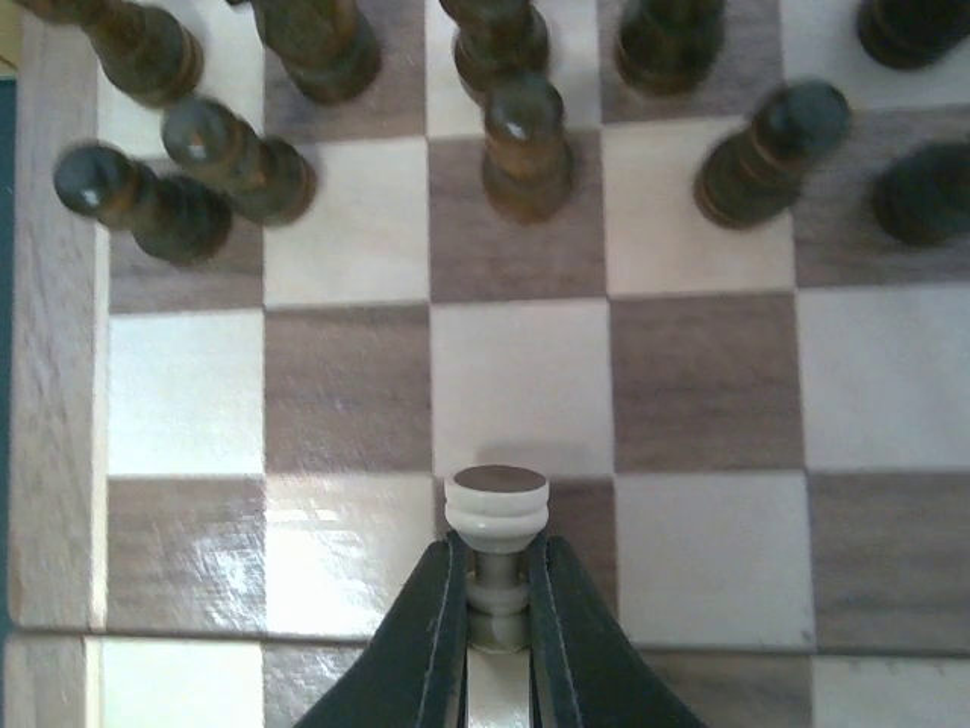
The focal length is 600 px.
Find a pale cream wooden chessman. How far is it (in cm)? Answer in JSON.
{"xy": [496, 504], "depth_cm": 8.7}
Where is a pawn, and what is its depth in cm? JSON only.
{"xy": [176, 219], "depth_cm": 9.7}
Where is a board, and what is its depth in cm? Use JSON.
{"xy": [738, 405], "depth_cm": 9.7}
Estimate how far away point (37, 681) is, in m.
0.108
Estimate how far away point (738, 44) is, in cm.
10.0
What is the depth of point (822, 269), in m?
0.097
